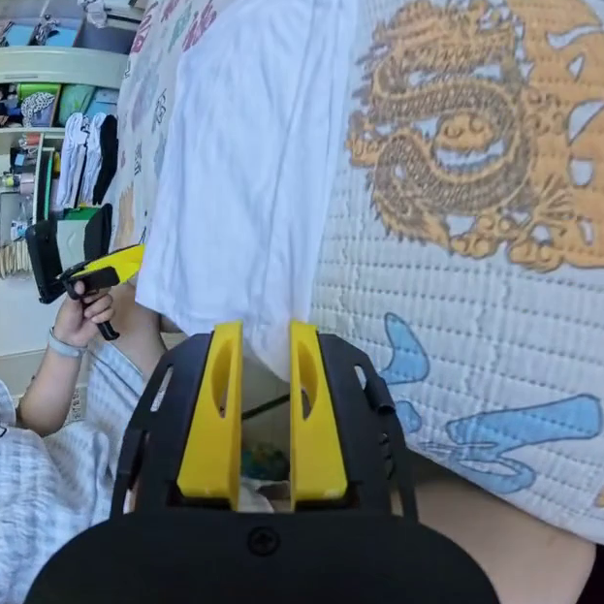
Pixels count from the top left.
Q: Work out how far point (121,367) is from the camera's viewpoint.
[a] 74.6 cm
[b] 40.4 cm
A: [b]
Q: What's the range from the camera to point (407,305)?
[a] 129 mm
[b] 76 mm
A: [a]
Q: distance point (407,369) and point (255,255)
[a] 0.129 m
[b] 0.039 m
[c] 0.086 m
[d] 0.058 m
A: [a]
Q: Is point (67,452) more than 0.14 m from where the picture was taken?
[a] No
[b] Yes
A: [b]
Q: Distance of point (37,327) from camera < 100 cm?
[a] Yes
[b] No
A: [b]
